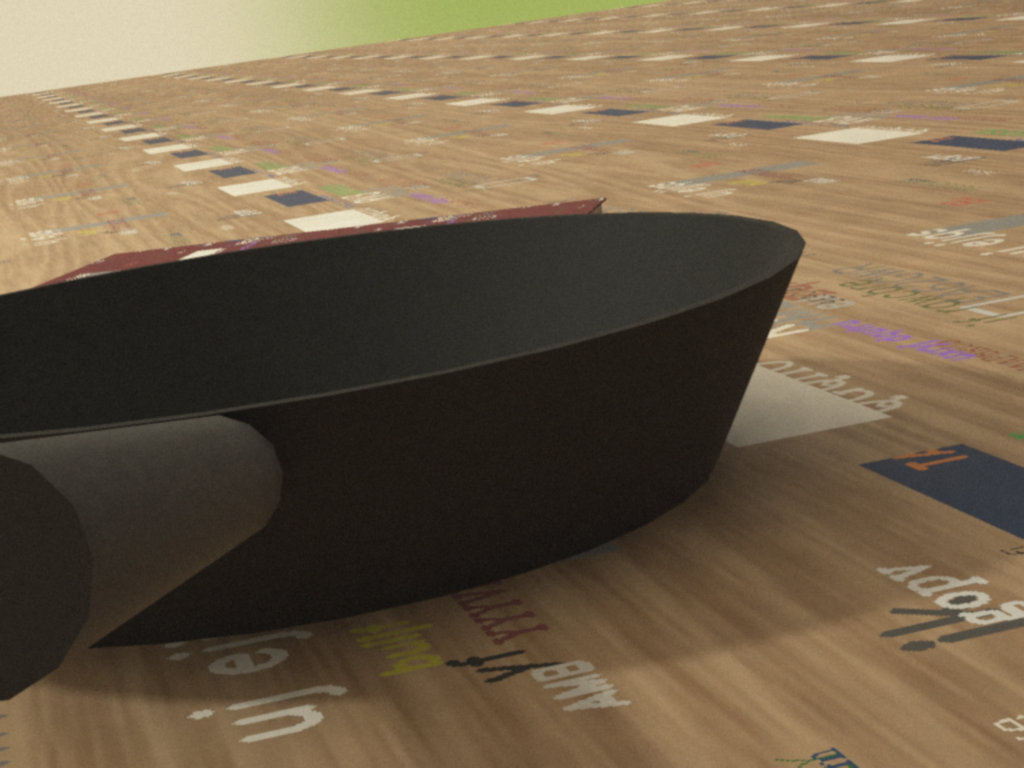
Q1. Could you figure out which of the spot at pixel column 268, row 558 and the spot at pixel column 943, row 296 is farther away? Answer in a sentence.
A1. It's the spot at pixel column 943, row 296.

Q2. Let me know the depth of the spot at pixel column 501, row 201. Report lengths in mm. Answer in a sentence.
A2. The camera is 1043 millimetres from the spot at pixel column 501, row 201.

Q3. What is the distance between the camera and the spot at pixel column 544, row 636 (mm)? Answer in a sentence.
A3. Its depth is about 348 millimetres.

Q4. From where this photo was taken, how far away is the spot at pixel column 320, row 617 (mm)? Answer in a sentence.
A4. It's about 373 millimetres away.

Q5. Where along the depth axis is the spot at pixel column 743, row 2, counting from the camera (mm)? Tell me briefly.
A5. About 4149 millimetres.

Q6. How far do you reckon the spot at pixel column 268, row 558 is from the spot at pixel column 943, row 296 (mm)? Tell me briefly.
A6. About 306 millimetres.

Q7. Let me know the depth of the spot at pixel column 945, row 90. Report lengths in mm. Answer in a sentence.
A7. That's 1343 millimetres.

